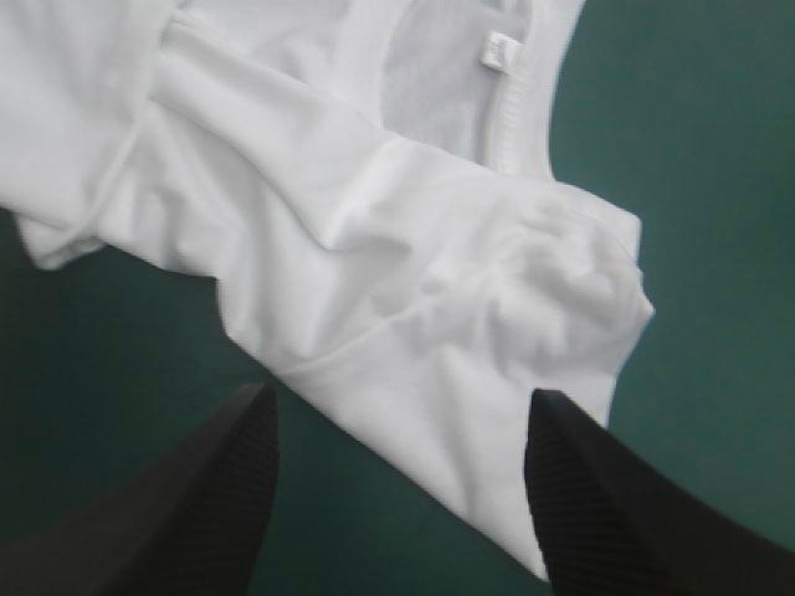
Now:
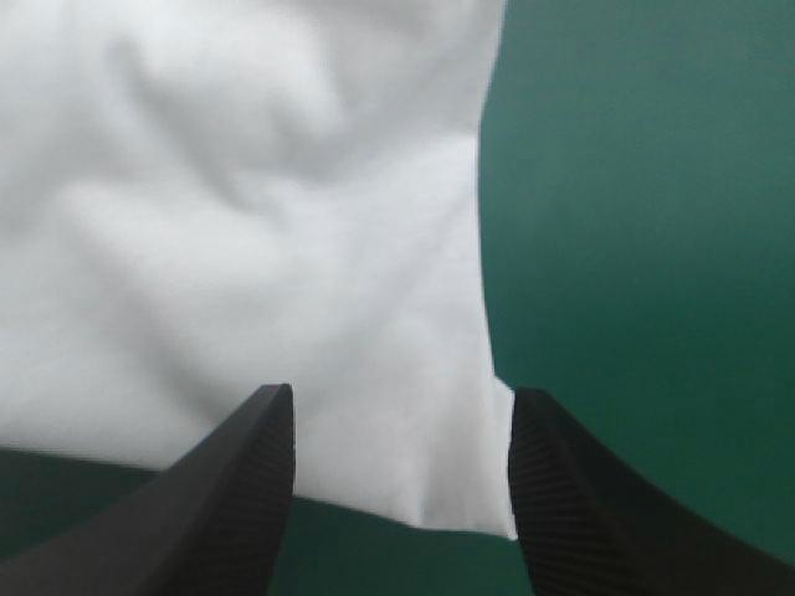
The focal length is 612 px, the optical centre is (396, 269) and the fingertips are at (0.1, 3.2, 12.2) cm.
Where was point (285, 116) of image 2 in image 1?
[542, 344]
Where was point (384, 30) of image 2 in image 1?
[593, 323]
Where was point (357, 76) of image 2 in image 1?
[578, 337]
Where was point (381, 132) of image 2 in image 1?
[578, 362]
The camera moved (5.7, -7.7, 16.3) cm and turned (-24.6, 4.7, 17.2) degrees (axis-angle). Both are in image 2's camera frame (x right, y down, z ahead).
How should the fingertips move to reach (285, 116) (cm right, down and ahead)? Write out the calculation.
Match in image 1: (542, 344)
Lens distortion: small
Without the rotation = (542, 344) rotated by (24.6, -4.7, -17.2) degrees = (472, 38)
Parallax in x = 472 - 285 = 187 px
Pixels from centre = 472 - 396 = 76 px
Depth = (focal length * move right - pixels from centre * move ahead) / parallax = (612 * 5.7 - 76 * 16.3) / 187 = (3488.4 - 1238.8) / 187 = 2249.6 / 187 = 12.0 cm
Right of the camera = (x - centre x) * depth / focal length = (285 - 396) * 12.0 / 612 = -2.2 cm
Down from the camera = (y - centre y) * depth / focal length = (116 - 269) * 12.0 / 612 = -3.0 cm
From the fingertips = (right, down, depth) - fingertips = (-2.2, -3.0, 12.0) - (0.1, 3.2, 12.2) = (-2.3, -6.2, -0.2) cm
If I closed now, would that point be between the fingertips? no
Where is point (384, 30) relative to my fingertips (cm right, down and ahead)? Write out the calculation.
Match in image 1: (593, 323)
Lens distortion: small
Without the rotation = (593, 323) rotated by (24.6, -4.7, -17.2) degrees = (518, -1)
Parallax in x = 518 - 384 = 134 px
Pixels from centre = 518 - 396 = 122 px
Depth = (focal length * move right - pixels from centre * move ahead) / parallax = (612 * 5.7 - 122 * 16.3) / 134 = (3488.4 - 1988.6) / 134 = 1499.8 / 134 = 11.2 cm
Right of the camera = (x - centre x) * depth / focal length = (384 - 396) * 11.2 / 612 = -0.2 cm
Down from the camera = (y - centre y) * depth / focal length = (30 - 269) * 11.2 / 612 = -4.4 cm
From the fingertips = (right, down, depth) - fingertips = (-0.2, -4.4, 11.2) - (0.1, 3.2, 12.2) = (-0.3, -7.6, -1.0) cm
If I closed now, would that point be between the fingertips? no
